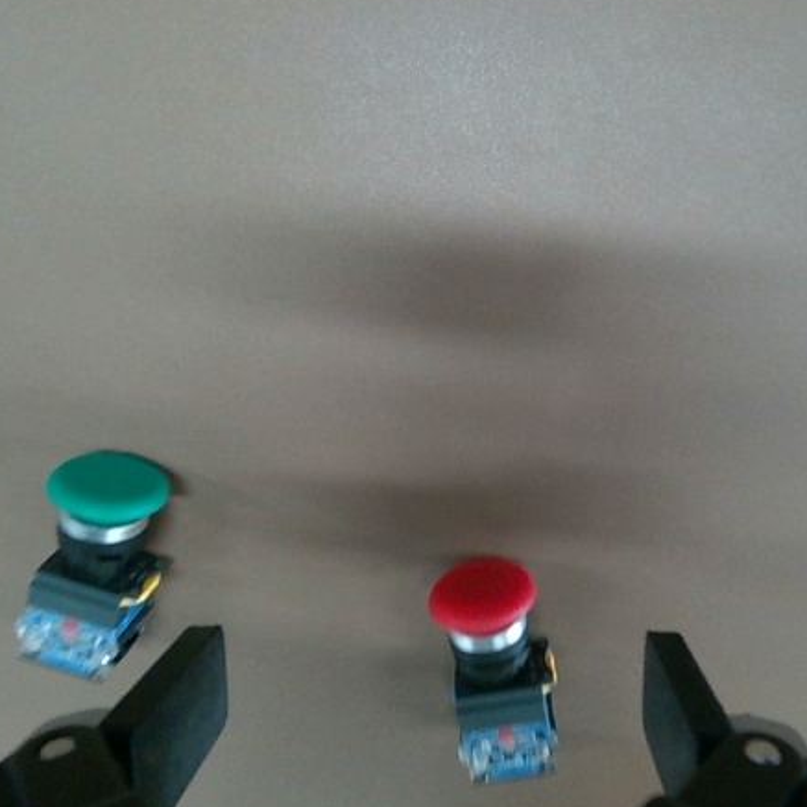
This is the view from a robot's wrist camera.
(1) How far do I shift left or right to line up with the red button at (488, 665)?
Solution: 1.2 cm to the right.
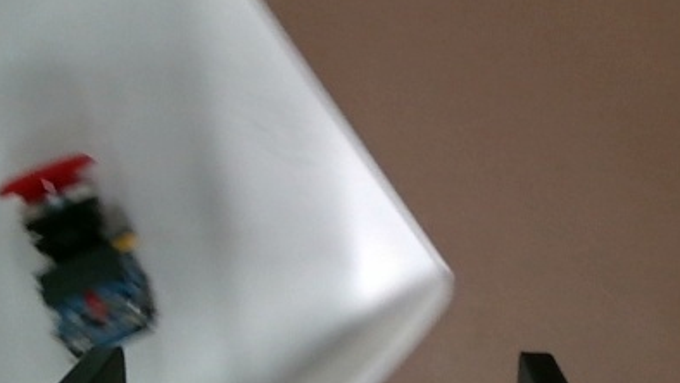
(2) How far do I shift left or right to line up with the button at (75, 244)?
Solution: 11.7 cm to the left.
